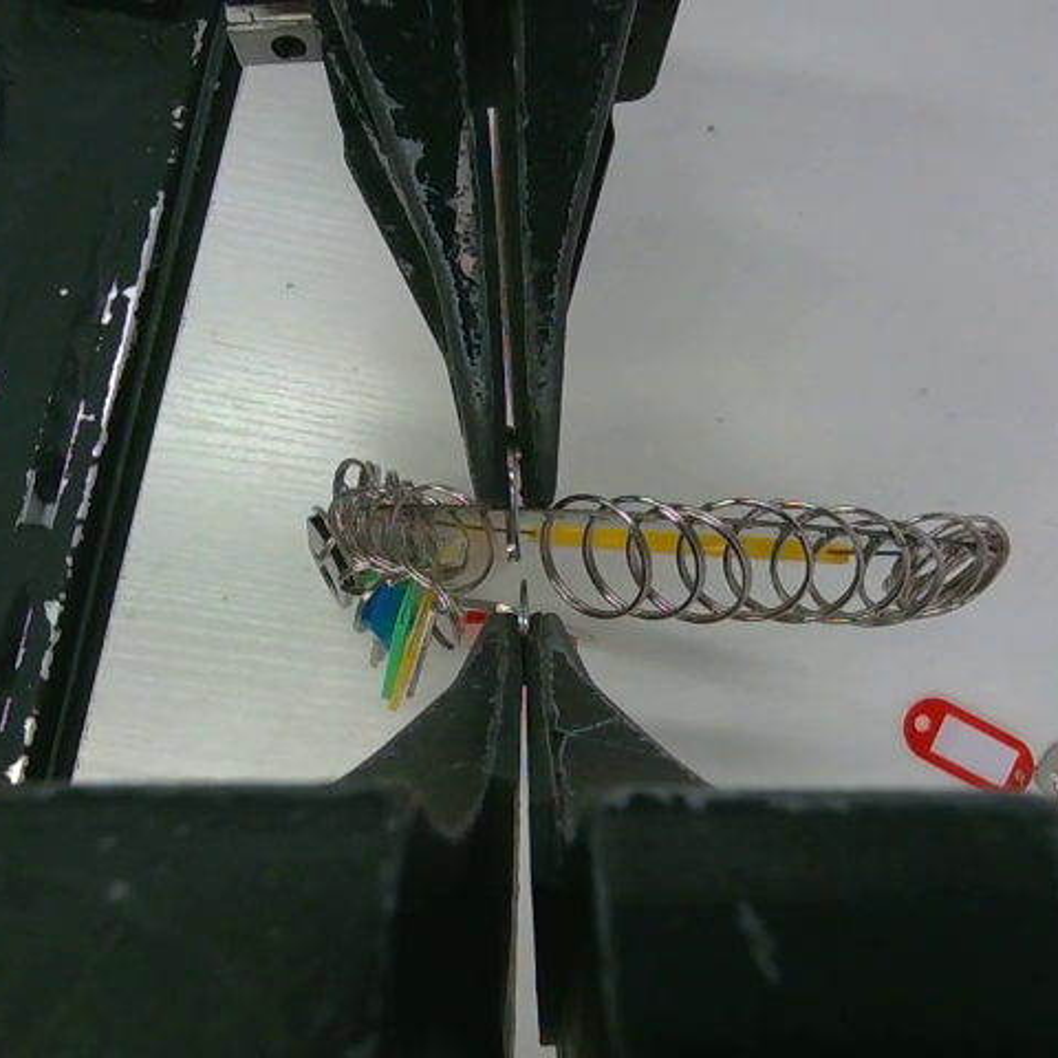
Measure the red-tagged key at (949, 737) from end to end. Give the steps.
True size ≈ 4.9 cm
Endpoints: (907, 714), (1027, 779)
Size in pixels = √((1027 - 907)² + (779 - 714)²) = 136 px
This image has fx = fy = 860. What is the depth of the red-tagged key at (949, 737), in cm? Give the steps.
Depth = focal length × true size / size in pixels = 860 × 4.9 / 136 = 31.0 cm
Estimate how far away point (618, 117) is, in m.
0.32
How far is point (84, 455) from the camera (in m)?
0.28
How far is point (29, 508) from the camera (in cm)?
27.3
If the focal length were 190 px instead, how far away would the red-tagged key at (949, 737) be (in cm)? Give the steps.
Depth = focal length × true size / size in pixels = 190 × 4.9 / 136 = 6.8 cm
